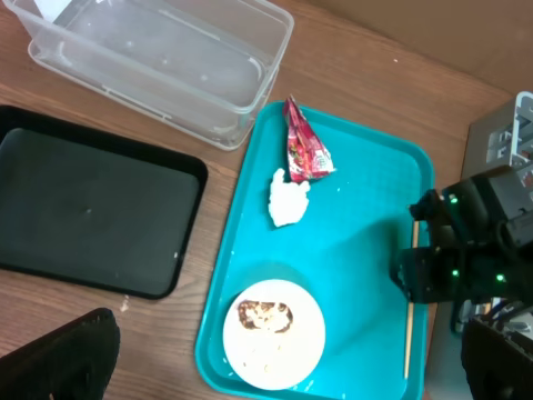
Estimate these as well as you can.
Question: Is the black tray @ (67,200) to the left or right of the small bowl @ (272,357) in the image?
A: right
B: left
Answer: B: left

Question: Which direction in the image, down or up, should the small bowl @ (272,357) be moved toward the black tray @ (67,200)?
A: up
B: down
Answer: A: up

